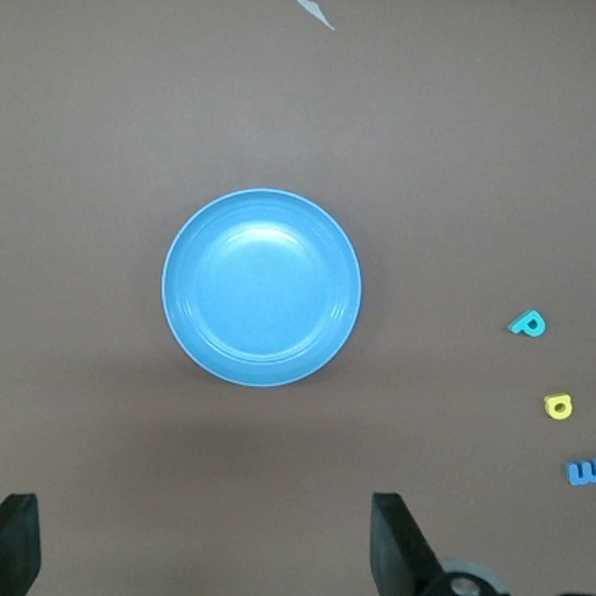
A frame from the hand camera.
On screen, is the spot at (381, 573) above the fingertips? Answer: No
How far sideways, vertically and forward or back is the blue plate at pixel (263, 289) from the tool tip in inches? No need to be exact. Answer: Right 1 inch, then up 1 inch, then forward 16 inches
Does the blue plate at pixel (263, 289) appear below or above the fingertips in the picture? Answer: Above
